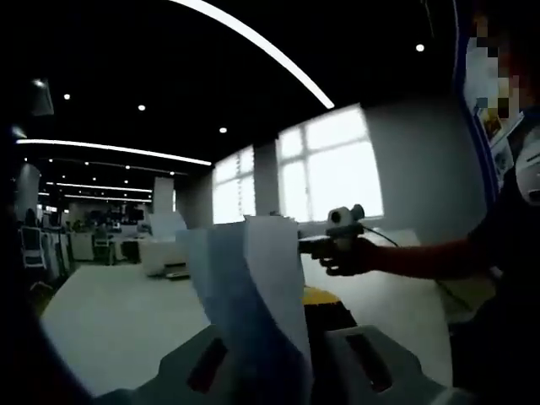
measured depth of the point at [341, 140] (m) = 2.64
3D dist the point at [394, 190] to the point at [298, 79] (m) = 1.91
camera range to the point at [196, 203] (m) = 5.26
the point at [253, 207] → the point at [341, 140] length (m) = 2.20
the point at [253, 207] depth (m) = 3.74
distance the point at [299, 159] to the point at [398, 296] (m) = 2.91
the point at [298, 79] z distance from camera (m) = 1.75
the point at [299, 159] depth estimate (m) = 3.07
